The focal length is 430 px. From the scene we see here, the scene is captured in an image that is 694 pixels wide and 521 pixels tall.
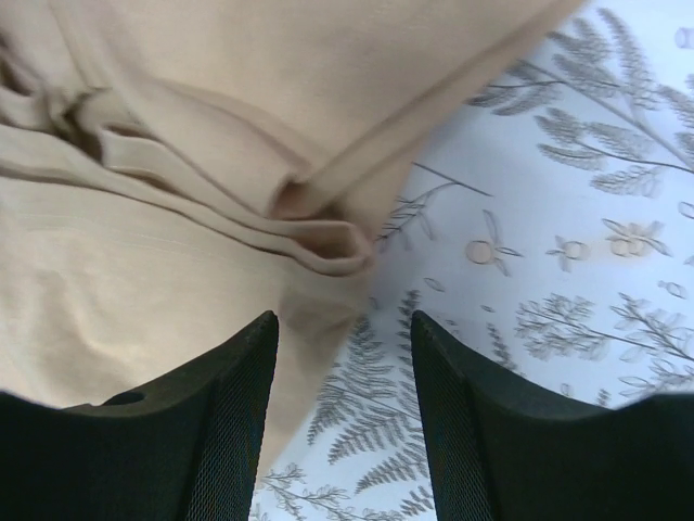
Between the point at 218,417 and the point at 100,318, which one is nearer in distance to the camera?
the point at 218,417

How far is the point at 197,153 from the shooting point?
132 millimetres

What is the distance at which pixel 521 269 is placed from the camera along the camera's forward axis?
5.33 inches

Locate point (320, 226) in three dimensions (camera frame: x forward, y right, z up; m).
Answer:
(0.137, -0.009, 0.013)

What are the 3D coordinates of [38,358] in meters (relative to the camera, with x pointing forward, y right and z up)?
(0.185, -0.136, -0.041)

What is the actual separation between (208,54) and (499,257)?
10.9 centimetres

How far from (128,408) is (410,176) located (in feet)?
0.334

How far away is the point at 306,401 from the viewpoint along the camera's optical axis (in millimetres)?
177

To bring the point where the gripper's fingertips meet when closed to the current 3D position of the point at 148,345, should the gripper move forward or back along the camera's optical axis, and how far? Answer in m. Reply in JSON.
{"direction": "forward", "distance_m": 0.024}

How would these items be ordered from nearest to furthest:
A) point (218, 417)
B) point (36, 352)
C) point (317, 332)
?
point (218, 417) → point (317, 332) → point (36, 352)

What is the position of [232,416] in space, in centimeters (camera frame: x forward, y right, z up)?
(9.1, -2.5, -3.2)

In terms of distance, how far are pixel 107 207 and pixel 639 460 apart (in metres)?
0.163

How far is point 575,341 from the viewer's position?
5.43 inches

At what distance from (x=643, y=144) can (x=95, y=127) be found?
0.556 ft

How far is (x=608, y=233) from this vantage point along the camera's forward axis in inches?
4.90

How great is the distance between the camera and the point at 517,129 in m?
0.122

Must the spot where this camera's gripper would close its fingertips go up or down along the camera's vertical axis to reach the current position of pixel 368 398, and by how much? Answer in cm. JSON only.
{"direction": "down", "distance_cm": 3.4}

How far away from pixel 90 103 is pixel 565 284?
0.167 meters

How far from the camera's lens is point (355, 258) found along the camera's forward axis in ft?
0.460

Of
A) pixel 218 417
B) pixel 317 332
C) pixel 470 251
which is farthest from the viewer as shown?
pixel 317 332

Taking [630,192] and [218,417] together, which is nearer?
[218,417]

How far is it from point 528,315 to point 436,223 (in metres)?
0.043

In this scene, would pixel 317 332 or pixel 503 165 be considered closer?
pixel 503 165

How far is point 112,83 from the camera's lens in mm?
134

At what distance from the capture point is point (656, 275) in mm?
124

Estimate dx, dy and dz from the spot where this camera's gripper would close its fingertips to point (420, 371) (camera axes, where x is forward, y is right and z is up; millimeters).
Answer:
(-22, 23, -13)

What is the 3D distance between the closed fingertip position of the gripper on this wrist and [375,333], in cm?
1.6
